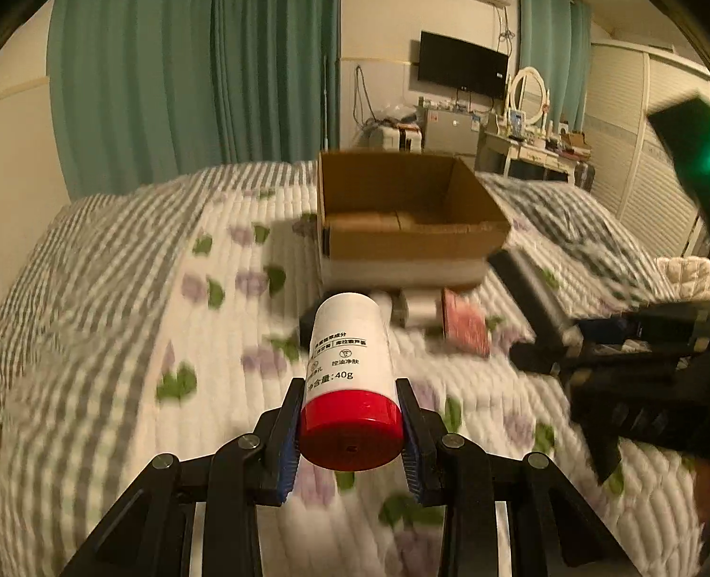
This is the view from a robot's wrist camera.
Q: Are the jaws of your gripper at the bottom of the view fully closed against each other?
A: No, they're partly open.
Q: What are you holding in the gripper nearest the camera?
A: A white and red container.
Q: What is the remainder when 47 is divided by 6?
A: The remainder is 5.
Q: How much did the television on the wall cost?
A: Can't tell from the photo.
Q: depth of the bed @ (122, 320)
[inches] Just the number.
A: 8.3
